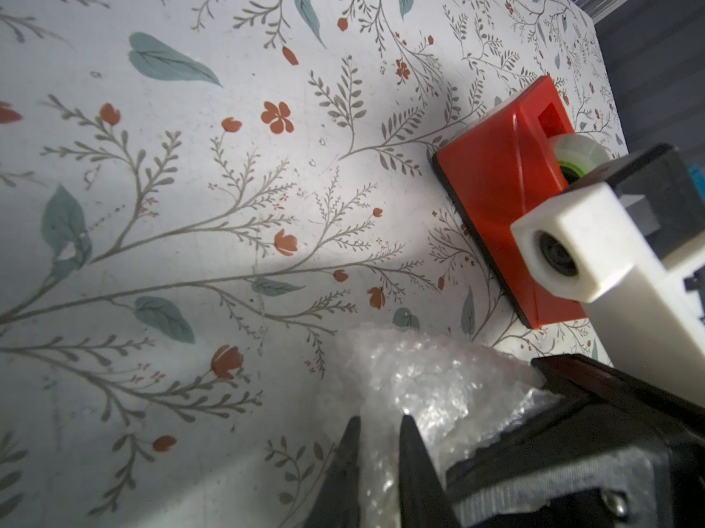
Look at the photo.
Operator: Could you work out the distance between the bubble wrap at (433, 379) and the red tape dispenser at (502, 205)? Roughly is fine.
Robot: Straight line: 13cm.
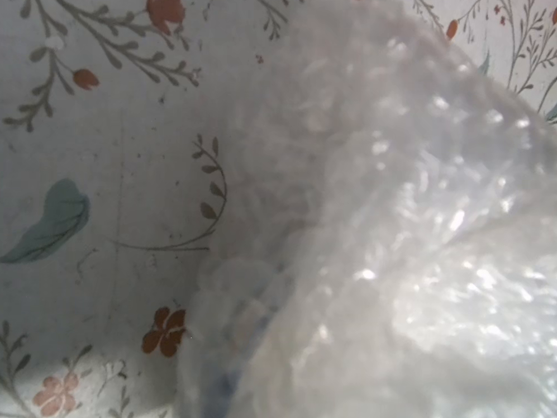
Operator: Could you work out the distance between the point at (133, 243) and the point at (127, 103)? Roughly is fine.
Robot: Straight line: 4cm.
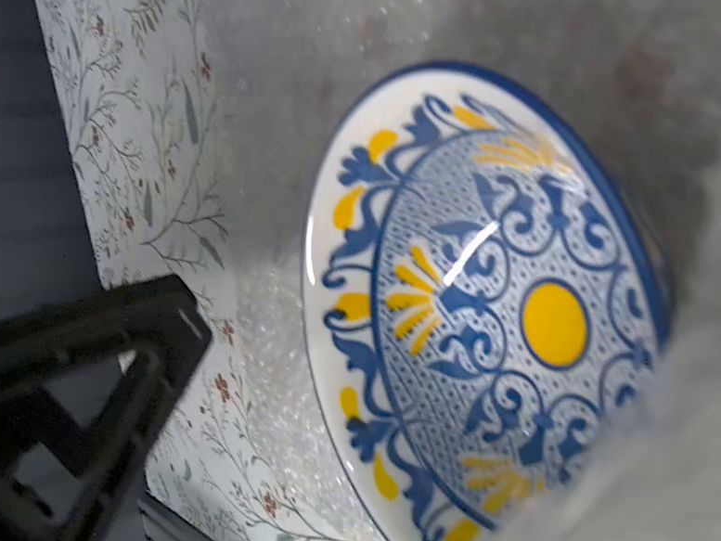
Operator: Could you work out the distance between the point at (558, 340) and the bowl at (500, 324)? Roughly is fine.
Robot: Straight line: 2cm.
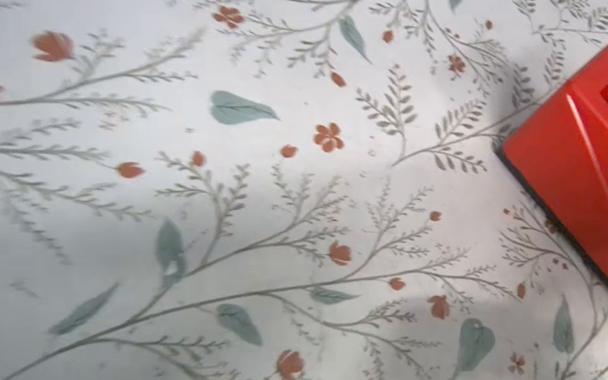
Operator: Could you work out the distance between the point at (100, 215) and the point at (591, 188)? Roughly is fine.
Robot: Straight line: 23cm.
